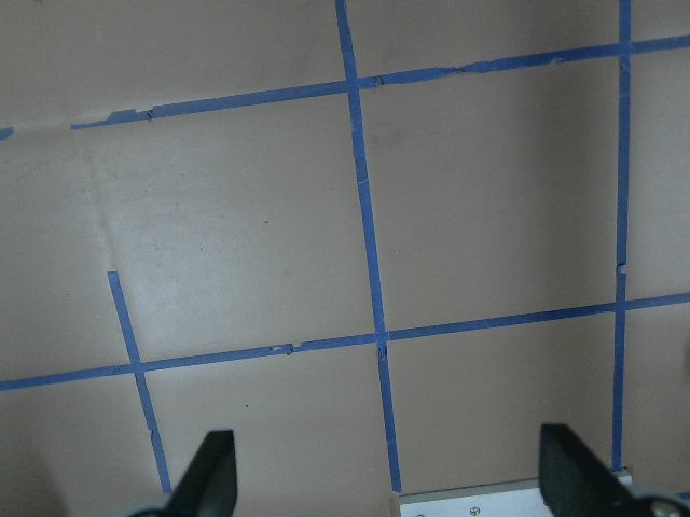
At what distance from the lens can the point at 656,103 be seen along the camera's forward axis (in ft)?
1.464

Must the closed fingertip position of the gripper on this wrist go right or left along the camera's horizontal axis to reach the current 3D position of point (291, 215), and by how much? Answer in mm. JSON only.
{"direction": "left", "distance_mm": 64}

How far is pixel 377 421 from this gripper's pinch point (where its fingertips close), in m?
0.384

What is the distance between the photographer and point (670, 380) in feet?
1.706

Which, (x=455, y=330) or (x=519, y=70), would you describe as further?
(x=455, y=330)

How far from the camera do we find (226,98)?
43.9 centimetres

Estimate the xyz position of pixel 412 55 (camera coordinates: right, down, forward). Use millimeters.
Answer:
(56, -175, 432)

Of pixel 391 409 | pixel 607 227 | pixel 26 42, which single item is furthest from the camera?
pixel 391 409

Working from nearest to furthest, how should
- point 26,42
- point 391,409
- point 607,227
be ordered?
point 26,42 → point 607,227 → point 391,409

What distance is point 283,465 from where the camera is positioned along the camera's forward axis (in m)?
0.538

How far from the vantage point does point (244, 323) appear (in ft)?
1.622

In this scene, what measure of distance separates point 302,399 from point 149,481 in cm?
19.5

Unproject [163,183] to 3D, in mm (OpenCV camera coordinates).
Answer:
(-168, -68, 457)

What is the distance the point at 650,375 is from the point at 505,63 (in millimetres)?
351

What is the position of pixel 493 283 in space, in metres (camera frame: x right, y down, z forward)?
(0.142, 0.025, 0.489)

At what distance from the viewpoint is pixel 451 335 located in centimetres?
50.2

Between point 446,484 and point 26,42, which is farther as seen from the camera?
point 446,484

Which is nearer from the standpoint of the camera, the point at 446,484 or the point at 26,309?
the point at 26,309

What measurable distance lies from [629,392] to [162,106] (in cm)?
53.9

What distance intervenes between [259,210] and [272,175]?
0.035 m

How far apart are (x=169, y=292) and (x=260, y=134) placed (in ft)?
0.577

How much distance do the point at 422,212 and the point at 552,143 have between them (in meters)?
0.132

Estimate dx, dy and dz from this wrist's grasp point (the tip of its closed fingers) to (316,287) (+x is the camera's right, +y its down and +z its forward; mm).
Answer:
(-42, -30, 326)

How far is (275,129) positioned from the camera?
447 mm

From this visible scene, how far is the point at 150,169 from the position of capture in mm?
454

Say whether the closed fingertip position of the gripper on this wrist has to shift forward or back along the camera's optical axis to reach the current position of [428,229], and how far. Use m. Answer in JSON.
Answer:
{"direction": "forward", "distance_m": 0.313}

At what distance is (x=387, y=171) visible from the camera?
45.8cm
